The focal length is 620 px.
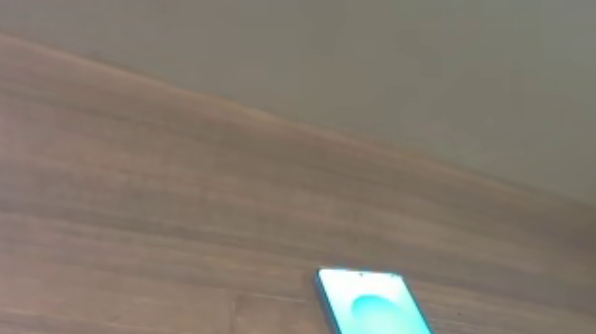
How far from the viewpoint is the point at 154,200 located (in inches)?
17.31

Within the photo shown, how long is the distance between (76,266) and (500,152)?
0.473 metres

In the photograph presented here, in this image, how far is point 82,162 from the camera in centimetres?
45.1

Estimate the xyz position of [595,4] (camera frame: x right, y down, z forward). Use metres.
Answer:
(0.303, -0.168, 0.598)

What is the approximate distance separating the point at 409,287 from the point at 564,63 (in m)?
0.338

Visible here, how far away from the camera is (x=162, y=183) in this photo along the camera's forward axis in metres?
0.458

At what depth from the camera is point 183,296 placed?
36.5 cm

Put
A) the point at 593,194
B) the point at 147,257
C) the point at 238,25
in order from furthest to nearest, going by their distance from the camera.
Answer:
the point at 593,194 > the point at 238,25 > the point at 147,257

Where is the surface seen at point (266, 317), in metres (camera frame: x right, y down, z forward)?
(-0.017, 0.090, 0.370)

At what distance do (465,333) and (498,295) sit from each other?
0.240 feet

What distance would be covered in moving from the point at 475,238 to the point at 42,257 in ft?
1.150

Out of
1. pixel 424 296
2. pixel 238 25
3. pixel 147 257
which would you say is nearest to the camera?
pixel 147 257

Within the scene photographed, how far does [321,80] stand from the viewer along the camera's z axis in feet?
2.025

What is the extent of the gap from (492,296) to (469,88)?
9.83 inches

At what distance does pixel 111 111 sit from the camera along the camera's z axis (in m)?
0.524

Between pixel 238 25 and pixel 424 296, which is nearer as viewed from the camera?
pixel 424 296

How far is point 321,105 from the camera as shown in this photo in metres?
0.630

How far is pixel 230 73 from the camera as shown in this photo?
608 mm

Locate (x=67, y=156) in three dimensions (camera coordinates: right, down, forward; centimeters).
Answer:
(-15.0, -0.5, 45.1)

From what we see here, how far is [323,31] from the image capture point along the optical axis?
59.5 cm

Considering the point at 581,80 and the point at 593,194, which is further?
the point at 593,194

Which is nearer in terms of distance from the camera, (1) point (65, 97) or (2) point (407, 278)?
(2) point (407, 278)

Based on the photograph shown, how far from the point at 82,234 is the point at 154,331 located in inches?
3.30
